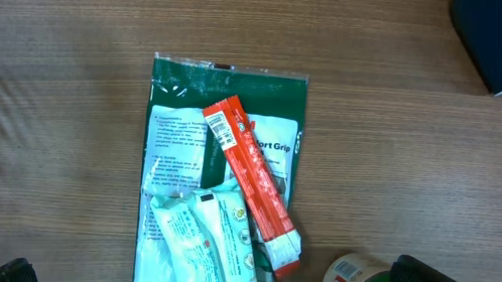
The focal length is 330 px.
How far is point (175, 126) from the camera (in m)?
0.283
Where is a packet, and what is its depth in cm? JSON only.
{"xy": [203, 224], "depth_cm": 25.6}
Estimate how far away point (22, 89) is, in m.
0.288
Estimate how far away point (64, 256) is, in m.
0.284
